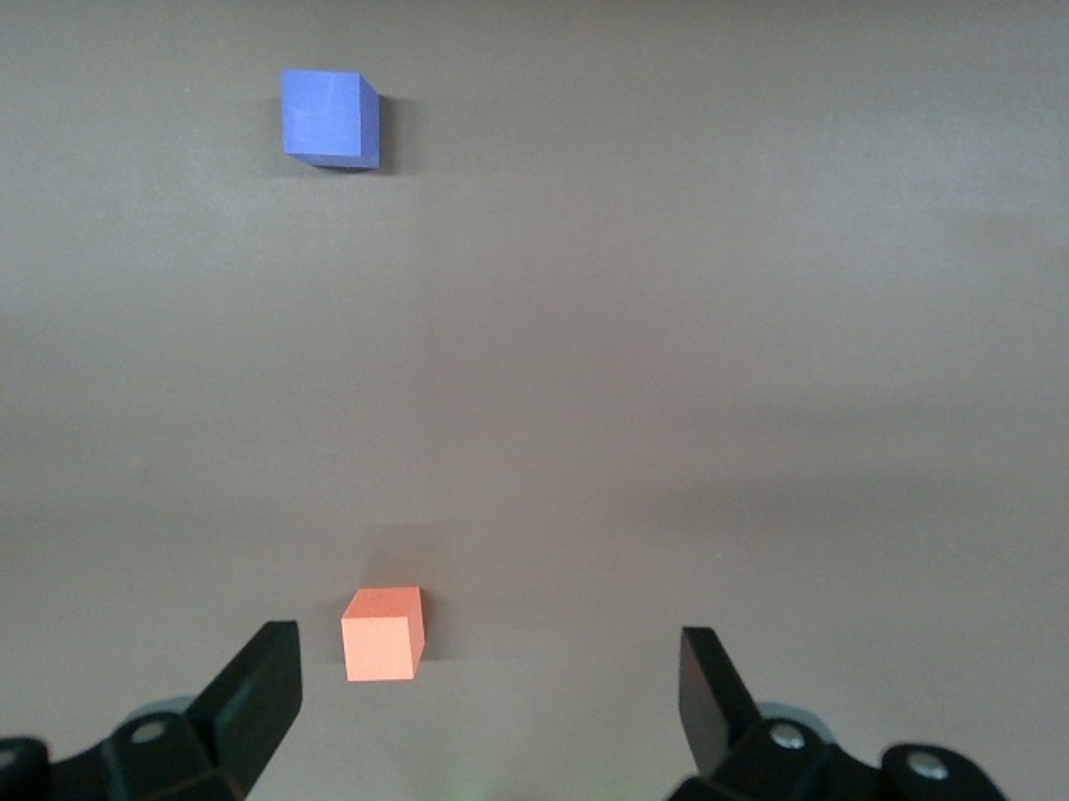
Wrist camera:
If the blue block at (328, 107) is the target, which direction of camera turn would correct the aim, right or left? Left
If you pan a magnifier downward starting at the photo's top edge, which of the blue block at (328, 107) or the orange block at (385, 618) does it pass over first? The blue block
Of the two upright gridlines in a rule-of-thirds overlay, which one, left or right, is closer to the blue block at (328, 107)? Left
